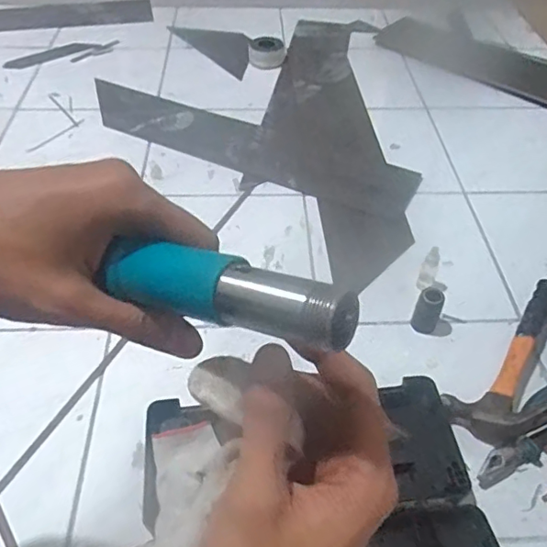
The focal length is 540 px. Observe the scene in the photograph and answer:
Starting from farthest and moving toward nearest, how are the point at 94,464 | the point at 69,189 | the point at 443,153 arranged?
1. the point at 443,153
2. the point at 94,464
3. the point at 69,189

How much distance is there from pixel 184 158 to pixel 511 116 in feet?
2.41

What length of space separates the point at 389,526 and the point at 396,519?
0.01 m

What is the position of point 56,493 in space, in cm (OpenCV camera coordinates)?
(-25.1, 25.4, 62.2)

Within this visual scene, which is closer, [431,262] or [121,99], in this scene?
[431,262]

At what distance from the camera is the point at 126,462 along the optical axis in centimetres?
64.4

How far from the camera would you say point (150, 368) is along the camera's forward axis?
2.371 ft

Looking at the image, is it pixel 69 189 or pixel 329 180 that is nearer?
pixel 69 189

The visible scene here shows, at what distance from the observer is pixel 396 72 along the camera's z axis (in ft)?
4.37

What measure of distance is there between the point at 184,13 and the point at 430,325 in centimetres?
117.6

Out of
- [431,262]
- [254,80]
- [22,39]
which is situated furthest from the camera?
[22,39]

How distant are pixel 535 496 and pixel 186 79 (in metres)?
1.09

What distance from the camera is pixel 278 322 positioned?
209mm

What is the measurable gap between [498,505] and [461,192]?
0.59 metres

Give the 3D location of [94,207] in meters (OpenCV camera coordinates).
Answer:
(-0.078, -0.028, 0.233)

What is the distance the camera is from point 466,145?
1130mm

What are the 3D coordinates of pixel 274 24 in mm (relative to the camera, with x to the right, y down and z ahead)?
(4, -701, 1514)

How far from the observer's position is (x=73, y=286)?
236 millimetres

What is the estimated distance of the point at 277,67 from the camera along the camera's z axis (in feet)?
4.33

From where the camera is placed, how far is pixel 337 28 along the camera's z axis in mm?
1490

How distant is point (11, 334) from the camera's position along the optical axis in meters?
0.78

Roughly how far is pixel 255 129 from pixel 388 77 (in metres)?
0.41

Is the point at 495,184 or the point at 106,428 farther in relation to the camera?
the point at 495,184
